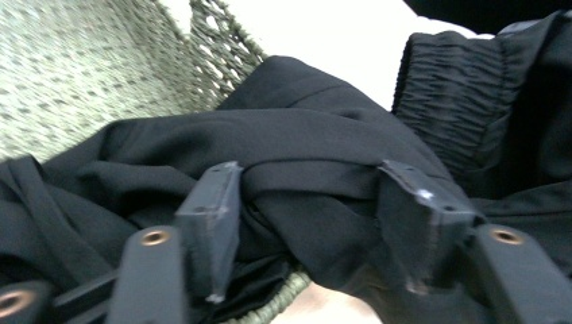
> Estimate the distance between the camera and the black cloth at (297, 135). Use a full sentence.
In this image, the depth of the black cloth at (297, 135) is roughly 103 mm.
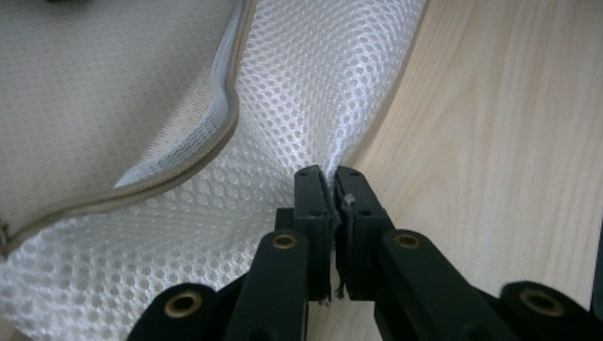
> Estimate the distance between the camera and the surface at (114, 252). Use a full sentence.
In this image, the depth of the surface at (114, 252) is roughly 84 mm.
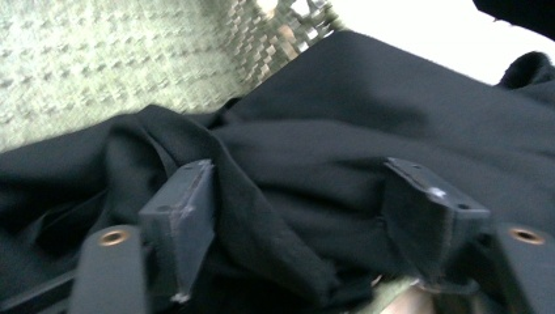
> Estimate the distance between the camera and the black garment at (392, 111). Use a full sentence.
In this image, the depth of the black garment at (392, 111) is roughly 115 mm.
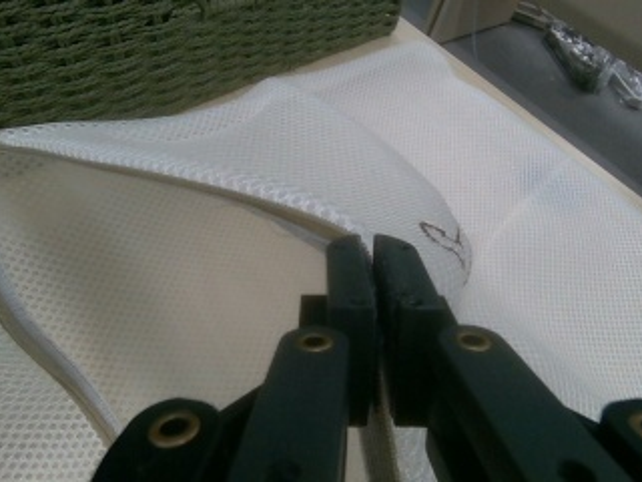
> Estimate the distance between the camera and the surface at (326, 436). Use a full sentence.
In this image, the depth of the surface at (326, 436) is roughly 51 mm.
